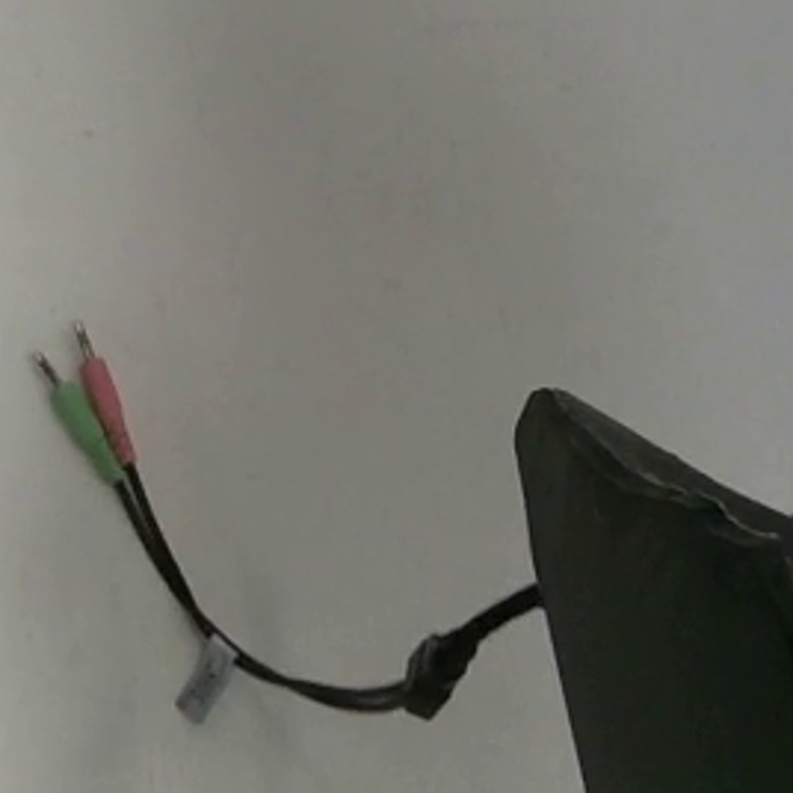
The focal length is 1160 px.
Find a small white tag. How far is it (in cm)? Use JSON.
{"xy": [211, 679], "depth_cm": 33.2}
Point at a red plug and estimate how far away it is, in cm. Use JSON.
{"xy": [99, 377], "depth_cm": 36.1}
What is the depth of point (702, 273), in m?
0.443
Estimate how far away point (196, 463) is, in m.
0.361
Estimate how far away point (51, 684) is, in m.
0.323
